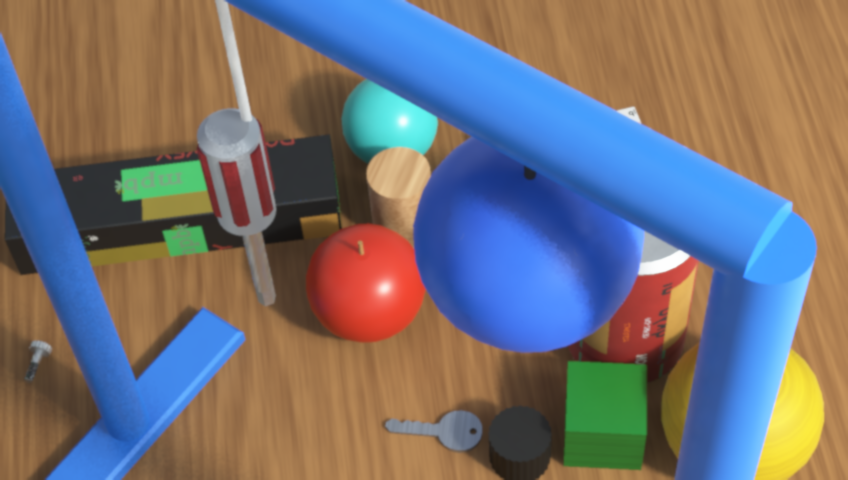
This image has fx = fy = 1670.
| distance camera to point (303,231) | 38.2 in |
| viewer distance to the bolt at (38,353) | 36.8 in |
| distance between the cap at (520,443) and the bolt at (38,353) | 10.9 in |
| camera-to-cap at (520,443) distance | 34.2 in |
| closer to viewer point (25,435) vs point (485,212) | Point (485,212) |
